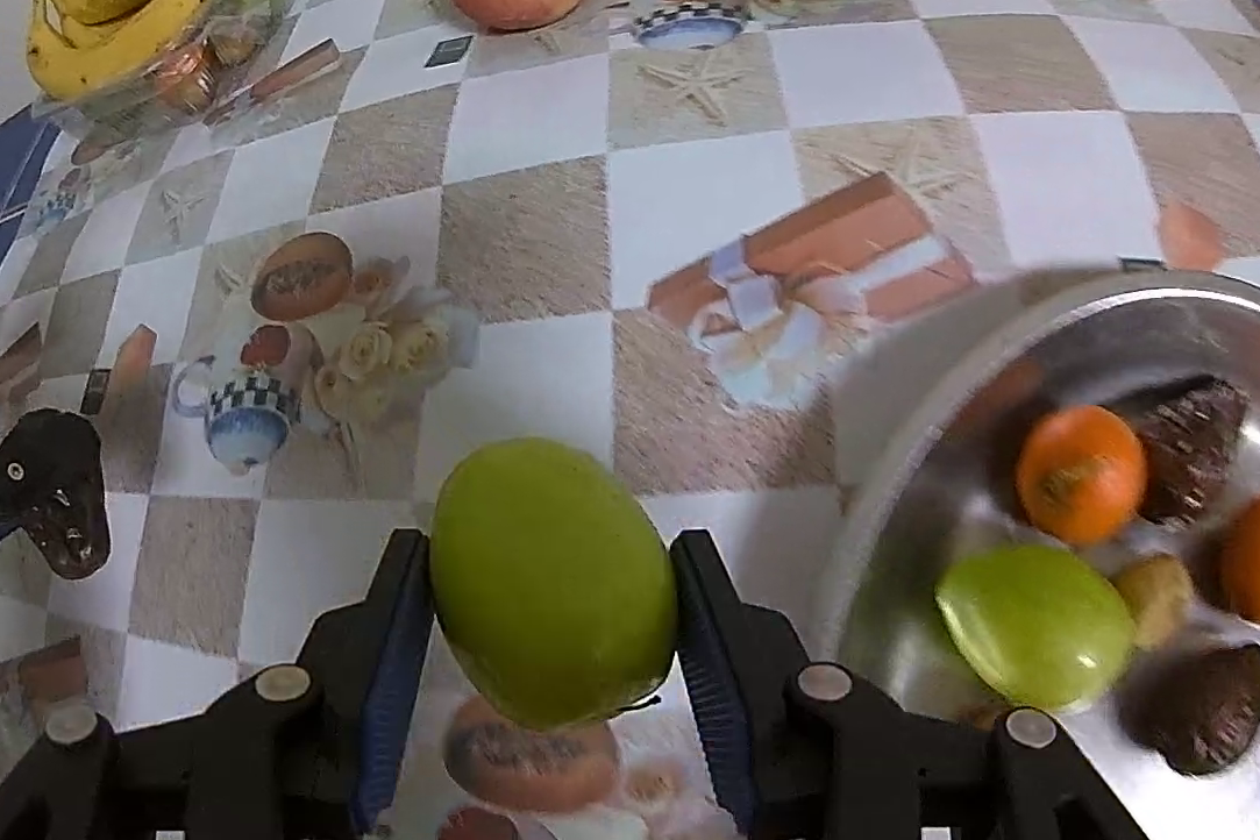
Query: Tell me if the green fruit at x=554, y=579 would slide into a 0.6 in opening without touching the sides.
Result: nope
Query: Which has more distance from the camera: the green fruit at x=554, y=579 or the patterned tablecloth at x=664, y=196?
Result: The farther one is the patterned tablecloth.
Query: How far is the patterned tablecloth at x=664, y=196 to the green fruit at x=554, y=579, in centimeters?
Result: Estimated: 17.2 cm.
